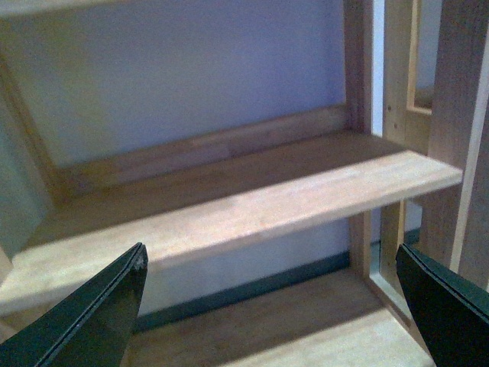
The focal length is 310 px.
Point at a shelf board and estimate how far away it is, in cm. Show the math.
Position in the image: (204, 210)
Edges: (13, 263), (417, 153)
Span in pixels = √((417 − 13)² + (263 − 153)²) = 419 px
Actual span ≈ 60.7 cm
Distance from the camera = focal length × actual span ÷ span in pixels = 310 × 60.7 ÷ 419 = 44.9 cm
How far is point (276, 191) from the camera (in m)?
0.46
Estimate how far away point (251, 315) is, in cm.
74.2
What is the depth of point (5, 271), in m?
0.37
